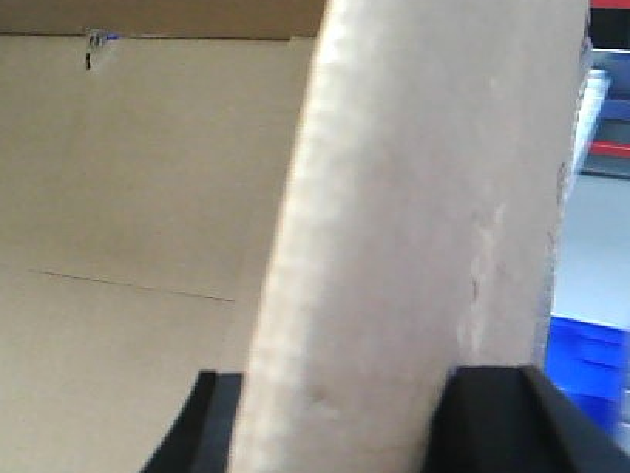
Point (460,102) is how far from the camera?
9.6 centimetres
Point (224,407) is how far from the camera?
9.8 centimetres
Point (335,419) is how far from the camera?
7.1 centimetres
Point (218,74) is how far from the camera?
38.1 centimetres
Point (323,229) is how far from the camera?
7.1 centimetres
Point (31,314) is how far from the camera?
39.8 centimetres
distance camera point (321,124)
7.3 centimetres
